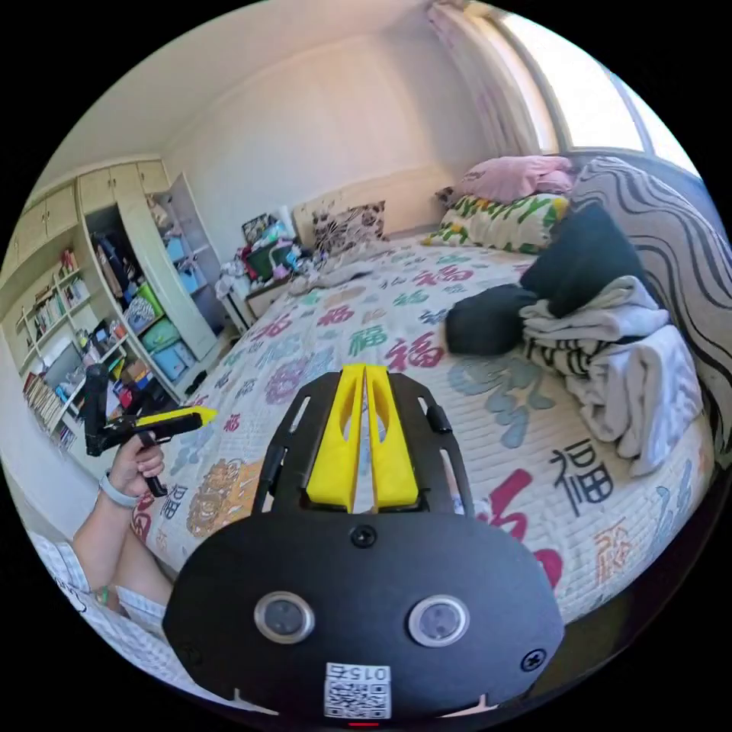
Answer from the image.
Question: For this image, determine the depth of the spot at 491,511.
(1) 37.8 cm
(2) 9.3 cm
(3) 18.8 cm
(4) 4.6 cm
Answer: (3) 18.8 cm

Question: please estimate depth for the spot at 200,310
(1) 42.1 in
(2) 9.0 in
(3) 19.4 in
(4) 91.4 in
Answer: (4) 91.4 in

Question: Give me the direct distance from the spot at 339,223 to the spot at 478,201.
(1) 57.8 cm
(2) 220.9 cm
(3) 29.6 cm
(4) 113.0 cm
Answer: (4) 113.0 cm

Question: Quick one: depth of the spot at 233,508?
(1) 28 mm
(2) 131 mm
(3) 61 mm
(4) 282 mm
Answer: (4) 282 mm

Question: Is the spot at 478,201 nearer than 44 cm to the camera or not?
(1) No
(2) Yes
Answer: (1) No

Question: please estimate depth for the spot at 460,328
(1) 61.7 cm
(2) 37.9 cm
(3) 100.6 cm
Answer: (2) 37.9 cm

